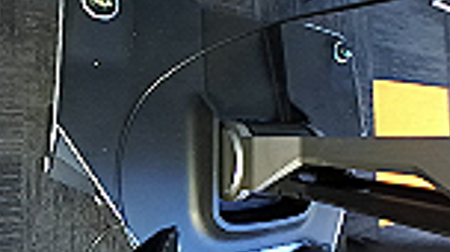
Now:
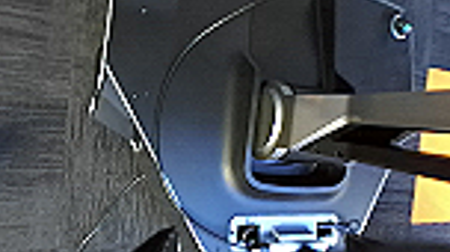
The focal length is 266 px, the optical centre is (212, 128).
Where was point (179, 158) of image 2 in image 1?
[144, 211]
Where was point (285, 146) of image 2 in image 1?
[249, 188]
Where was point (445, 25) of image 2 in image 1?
[381, 39]
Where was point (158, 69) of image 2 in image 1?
[114, 122]
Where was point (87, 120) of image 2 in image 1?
[44, 175]
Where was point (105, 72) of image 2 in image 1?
[57, 131]
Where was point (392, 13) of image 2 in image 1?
[333, 41]
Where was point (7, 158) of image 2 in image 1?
out of view
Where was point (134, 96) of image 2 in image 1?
[91, 154]
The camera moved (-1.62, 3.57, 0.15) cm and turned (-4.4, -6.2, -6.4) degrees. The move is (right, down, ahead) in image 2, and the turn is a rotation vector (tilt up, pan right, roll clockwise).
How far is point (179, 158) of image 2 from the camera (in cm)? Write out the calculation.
Match in image 1: (144, 211)
Lens distortion: small
Corrected for the turn = (144, 211) rotated by (4.4, 6.2, 6.4) degrees = (168, 181)
Disparity in y = 181 - 158 = 23 px
Pixels from centre = 181 - 128 = 53 px
Depth = (focal length · move down - pixels from centre · move ahead) / disparity = (266 · 3.57 - 53 · 0.15) / 23 = (949.62 - 7.95) / 23 = 941.67 / 23 = 40.9 cm
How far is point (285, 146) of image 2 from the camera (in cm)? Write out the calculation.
Match in image 1: (249, 188)
Lens distortion: small
Corrected for the turn = (249, 188) rotated by (4.4, 6.2, 6.4) degrees = (272, 173)
Disparity in y = 173 - 146 = 27 px
Pixels from centre = 173 - 128 = 45 px
Depth = (focal length · move down - pixels from centre · move ahead) / disparity = (266 · 3.57 - 45 · 0.15) / 27 = (949.62 - 6.75) / 27 = 942.87 / 27 = 34.9 cm
